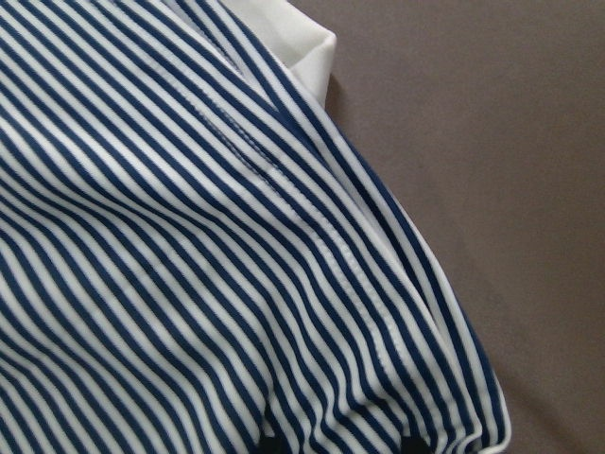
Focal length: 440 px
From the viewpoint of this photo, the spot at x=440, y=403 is 14 centimeters away.
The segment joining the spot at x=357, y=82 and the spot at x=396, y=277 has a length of 8 centimeters.
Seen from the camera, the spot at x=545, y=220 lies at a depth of 16 centimeters.
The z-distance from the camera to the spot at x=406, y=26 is 18 centimeters.
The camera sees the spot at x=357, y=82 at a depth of 17 centimeters.
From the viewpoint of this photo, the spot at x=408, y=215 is 16 centimeters away.
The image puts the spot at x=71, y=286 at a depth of 15 centimeters.
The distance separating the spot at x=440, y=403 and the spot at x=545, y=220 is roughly 8 centimeters.
